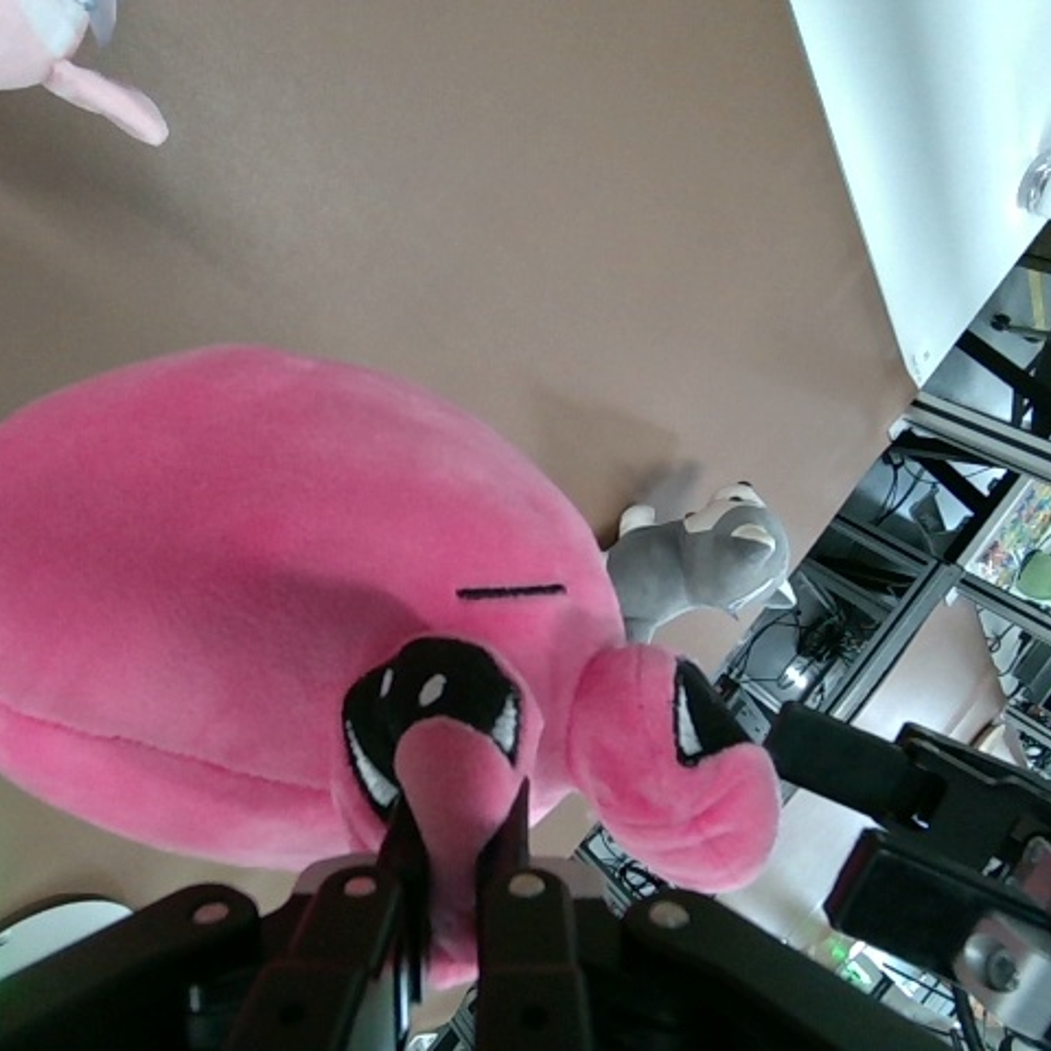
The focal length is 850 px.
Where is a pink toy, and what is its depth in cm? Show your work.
Pixel: (244, 592)
Endpoints: (262, 865), (466, 417)
Size in the image = sqrt((466 - 262)^2 + (865 - 417)^2) = 492 px
True size ≈ 12.9 cm
Distance from the camera = focal length * true size / size in the image = 850 * 12.9 / 492 = 22.3 cm
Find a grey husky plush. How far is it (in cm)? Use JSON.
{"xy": [721, 557], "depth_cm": 78.2}
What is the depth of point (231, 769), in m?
0.203
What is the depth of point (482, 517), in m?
0.222
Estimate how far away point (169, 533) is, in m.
0.208
